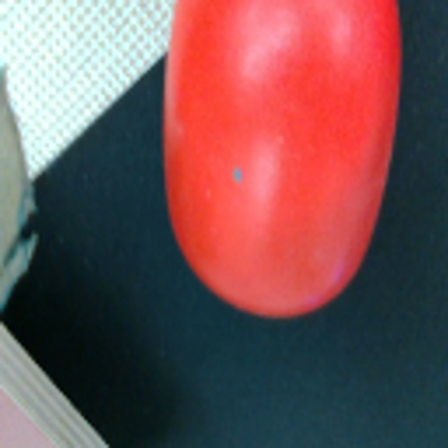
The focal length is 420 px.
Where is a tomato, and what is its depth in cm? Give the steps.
Position in the image: (281, 148)
Edges: (166, 159), (386, 159)
Apparent span = 386 - 166 = 220 px
Physical span ≈ 4.7 cm
Depth = focal length · physical span / apparent span = 420 · 4.7 / 220 = 9.0 cm
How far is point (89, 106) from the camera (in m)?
0.12
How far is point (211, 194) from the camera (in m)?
0.09
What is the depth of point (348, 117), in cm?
8.2
